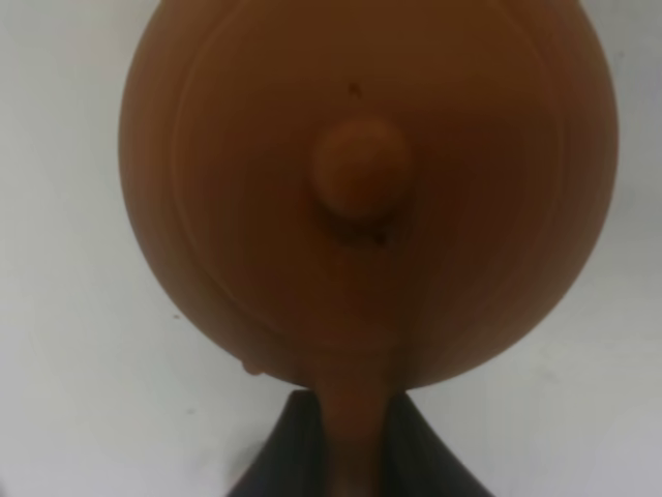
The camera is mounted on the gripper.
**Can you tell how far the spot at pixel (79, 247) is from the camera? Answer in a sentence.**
The spot at pixel (79, 247) lies at roughly 11.6 inches from the camera.

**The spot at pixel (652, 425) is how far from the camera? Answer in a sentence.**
The estimated depth of the spot at pixel (652, 425) from the camera is 11.3 inches.

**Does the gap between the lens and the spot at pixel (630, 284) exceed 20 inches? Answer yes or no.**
no

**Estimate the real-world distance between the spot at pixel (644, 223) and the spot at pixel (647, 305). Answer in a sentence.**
The distance from the spot at pixel (644, 223) to the spot at pixel (647, 305) is 1.5 inches.

